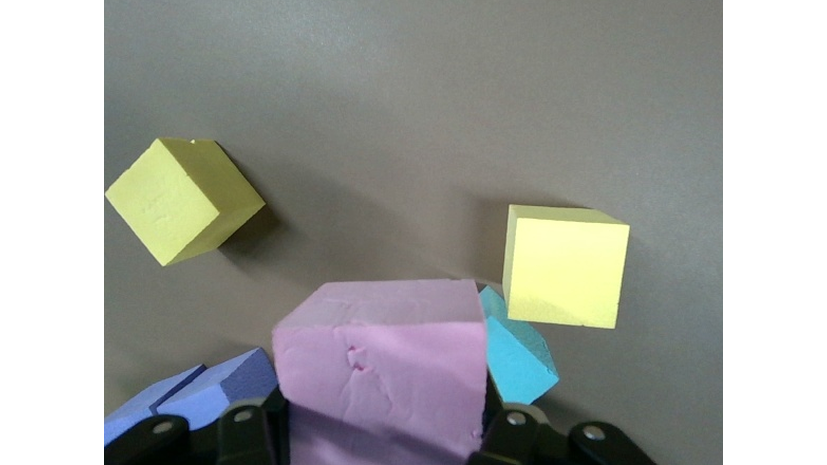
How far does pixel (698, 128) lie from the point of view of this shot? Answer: Pixel (698, 128) sits about 25.9 cm away.
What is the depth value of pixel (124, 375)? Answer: Maybe 36.9 cm.
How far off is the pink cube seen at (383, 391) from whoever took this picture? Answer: About 11.6 cm from the camera.
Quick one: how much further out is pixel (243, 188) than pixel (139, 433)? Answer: 20.0 cm behind.
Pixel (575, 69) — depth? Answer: Estimated at 26.5 cm.
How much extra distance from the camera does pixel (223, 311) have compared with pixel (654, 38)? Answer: About 8.6 cm further away.
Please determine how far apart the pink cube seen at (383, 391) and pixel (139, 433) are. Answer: About 6.2 cm, straight-line.
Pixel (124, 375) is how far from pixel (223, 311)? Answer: Somewhere around 12.5 cm.
